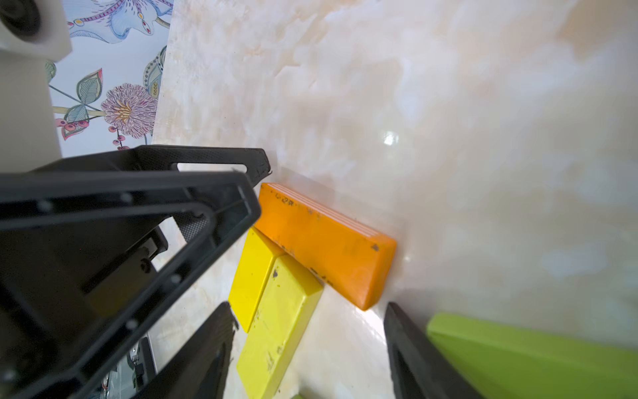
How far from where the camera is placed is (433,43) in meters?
0.09

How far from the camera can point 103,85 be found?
37.7 cm

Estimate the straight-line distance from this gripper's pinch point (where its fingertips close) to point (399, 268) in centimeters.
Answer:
4.2

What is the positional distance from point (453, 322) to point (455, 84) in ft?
0.27

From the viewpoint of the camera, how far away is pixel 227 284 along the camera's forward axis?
196 millimetres

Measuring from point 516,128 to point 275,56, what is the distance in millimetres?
151

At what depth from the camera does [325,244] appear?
0.10m

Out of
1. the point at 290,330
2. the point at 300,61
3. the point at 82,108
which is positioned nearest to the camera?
the point at 290,330

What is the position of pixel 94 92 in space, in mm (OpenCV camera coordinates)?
(-367, -158, 375)

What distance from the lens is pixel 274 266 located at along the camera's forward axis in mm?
129

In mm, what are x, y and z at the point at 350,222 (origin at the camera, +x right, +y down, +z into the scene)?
(18, 12, 105)

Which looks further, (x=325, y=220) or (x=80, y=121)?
(x=80, y=121)

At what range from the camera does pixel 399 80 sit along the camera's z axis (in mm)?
100

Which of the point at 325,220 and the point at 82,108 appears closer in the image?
the point at 325,220

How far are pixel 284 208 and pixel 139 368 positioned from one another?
393mm

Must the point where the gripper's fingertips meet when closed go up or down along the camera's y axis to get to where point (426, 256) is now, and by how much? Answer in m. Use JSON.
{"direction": "up", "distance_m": 0.027}

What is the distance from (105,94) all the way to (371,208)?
50.3 cm

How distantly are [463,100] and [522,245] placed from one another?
0.166ft

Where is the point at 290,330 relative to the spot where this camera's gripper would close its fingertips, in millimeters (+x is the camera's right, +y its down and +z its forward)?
(-12, 17, 23)

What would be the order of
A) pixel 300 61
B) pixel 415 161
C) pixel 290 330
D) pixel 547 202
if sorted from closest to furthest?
pixel 547 202
pixel 415 161
pixel 290 330
pixel 300 61

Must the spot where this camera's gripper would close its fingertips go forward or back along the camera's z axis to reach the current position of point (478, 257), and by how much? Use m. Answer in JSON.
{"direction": "back", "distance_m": 0.017}

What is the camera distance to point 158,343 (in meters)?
0.32

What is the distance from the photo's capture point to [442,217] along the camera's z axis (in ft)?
0.28

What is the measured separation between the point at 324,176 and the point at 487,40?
8.4cm

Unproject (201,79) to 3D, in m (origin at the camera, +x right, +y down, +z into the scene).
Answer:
(-0.129, -0.123, 0.259)

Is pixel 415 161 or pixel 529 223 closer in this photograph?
pixel 529 223

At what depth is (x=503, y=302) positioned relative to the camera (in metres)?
0.07
